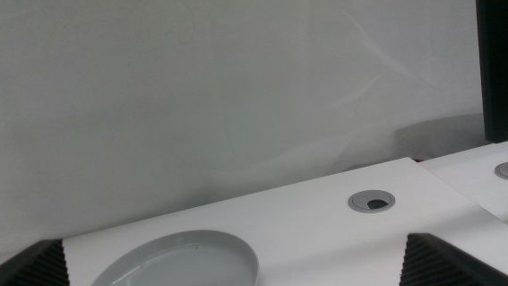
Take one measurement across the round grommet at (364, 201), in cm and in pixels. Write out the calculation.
True span ≈ 5.6 cm
Edge pixels: (348, 201), (394, 201)
Span in pixels = 394 - 348 = 46 px
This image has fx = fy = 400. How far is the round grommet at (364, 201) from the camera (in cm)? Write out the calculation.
Distance from the camera = focal length · true span / span in pixels = 400 · 5.6 / 46 = 48.7 cm
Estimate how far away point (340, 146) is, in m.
0.649
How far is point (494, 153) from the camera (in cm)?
61.1
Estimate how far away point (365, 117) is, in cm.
64.0
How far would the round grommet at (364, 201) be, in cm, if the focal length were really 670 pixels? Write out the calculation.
Distance from the camera = focal length · true span / span in pixels = 670 · 5.6 / 46 = 81.6 cm
